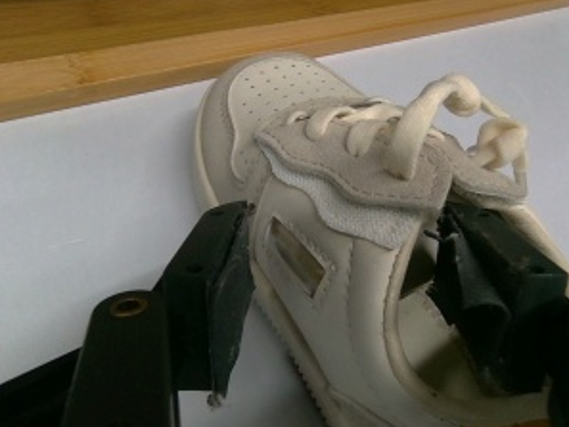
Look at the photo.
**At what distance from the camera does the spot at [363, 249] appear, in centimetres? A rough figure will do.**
Roughly 8 centimetres

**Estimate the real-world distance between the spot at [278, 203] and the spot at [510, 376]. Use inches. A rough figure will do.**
Roughly 2 inches

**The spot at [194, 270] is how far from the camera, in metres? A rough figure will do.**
Roughly 0.07 metres

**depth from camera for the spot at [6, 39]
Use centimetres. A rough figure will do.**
Roughly 18 centimetres

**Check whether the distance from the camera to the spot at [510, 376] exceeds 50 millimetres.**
Yes

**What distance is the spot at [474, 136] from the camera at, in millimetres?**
Roughly 208 millimetres

